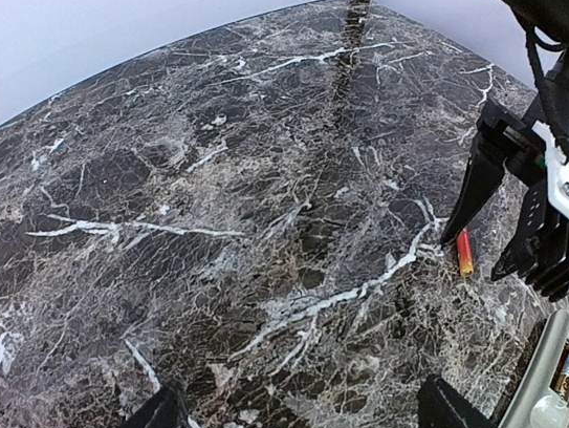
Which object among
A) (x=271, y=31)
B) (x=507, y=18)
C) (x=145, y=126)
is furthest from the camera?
(x=507, y=18)

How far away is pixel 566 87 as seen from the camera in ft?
0.470

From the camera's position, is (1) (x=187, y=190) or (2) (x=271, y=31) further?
(2) (x=271, y=31)

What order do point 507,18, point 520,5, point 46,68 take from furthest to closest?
point 507,18, point 46,68, point 520,5

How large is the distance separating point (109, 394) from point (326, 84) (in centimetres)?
35.0

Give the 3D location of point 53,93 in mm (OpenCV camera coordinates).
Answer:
(-279, -142, 355)

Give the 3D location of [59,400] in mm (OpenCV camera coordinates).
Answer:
(-134, 110, 165)

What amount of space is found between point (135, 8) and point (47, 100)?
6.04 inches

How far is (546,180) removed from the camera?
0.400ft

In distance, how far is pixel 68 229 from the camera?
236 mm

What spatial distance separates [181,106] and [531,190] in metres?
0.301

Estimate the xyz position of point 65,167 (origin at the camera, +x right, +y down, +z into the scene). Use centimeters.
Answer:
(-19.0, -4.0, 27.1)

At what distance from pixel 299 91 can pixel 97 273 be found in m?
0.259

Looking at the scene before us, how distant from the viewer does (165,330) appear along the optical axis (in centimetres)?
20.2

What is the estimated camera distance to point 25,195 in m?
0.249

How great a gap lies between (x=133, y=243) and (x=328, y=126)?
7.95 inches

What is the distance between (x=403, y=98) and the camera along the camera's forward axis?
376 millimetres

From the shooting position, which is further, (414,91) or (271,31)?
(271,31)

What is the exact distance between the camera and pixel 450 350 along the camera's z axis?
0.208 meters

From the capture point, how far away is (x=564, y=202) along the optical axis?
0.105 meters

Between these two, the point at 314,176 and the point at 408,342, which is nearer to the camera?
the point at 408,342

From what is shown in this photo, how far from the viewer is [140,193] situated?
262 mm

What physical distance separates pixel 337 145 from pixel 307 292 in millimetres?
145
